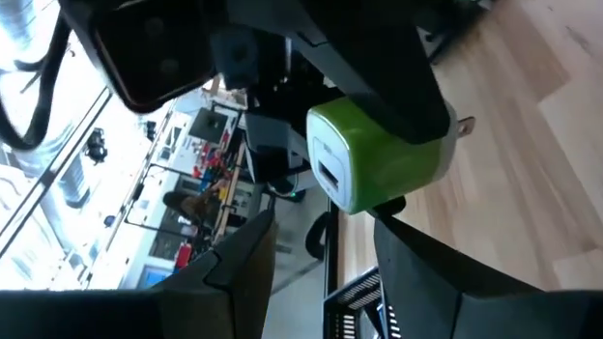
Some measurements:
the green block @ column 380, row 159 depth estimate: 8.1 centimeters
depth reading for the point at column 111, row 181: 369.8 centimeters
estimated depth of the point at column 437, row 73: 47.5 centimeters
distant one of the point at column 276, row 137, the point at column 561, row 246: the point at column 561, row 246
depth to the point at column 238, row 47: 13.7 centimeters
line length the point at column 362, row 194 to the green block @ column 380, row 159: 1.1 centimeters
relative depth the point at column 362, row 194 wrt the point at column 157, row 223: -362.7 centimeters
